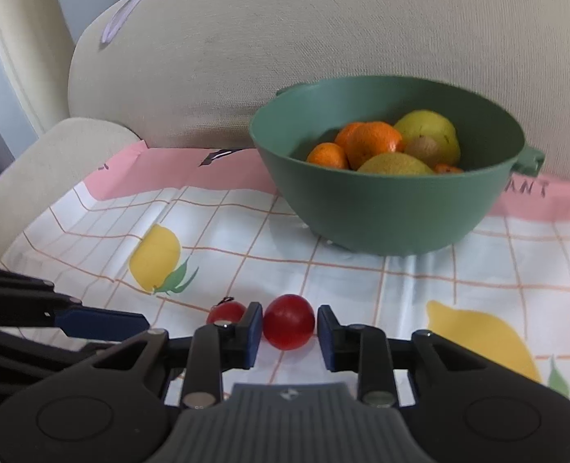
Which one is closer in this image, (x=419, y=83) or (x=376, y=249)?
(x=376, y=249)

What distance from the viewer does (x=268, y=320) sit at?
14.5cm

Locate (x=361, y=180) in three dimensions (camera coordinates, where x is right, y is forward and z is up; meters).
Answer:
(0.034, 0.135, 0.023)

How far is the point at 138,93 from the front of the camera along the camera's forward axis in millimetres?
412

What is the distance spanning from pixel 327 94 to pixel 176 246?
0.193 meters

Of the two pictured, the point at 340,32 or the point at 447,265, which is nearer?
the point at 447,265

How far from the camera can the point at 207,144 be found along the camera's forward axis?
1.332ft

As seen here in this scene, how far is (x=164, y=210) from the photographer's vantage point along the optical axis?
0.279m

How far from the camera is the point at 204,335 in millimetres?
91

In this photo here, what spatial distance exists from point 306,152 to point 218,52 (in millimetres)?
197

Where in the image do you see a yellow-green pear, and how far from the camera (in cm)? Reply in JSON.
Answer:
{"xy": [434, 129], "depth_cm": 21.4}

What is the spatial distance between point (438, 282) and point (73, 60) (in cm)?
70.6

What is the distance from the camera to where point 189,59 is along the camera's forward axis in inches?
13.87

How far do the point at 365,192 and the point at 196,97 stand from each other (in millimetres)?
327

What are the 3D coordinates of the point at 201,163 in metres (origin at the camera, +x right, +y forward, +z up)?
(-0.093, 0.331, 0.076)

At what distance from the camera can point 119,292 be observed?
21.8 cm

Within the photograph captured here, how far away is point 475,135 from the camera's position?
21.0cm

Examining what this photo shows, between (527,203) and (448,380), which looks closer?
(448,380)
